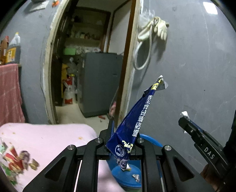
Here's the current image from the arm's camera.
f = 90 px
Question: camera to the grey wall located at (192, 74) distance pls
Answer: 422 mm from the camera.

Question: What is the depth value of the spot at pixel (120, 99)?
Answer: I'd estimate 936 mm.

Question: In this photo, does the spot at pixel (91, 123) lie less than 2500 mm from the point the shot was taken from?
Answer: yes

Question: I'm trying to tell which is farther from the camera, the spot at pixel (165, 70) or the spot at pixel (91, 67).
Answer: Farther: the spot at pixel (91, 67)

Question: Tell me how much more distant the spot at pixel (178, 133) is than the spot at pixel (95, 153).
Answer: It's 453 mm farther away.

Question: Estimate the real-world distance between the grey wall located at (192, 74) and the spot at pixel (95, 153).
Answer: I'd say 643 mm.

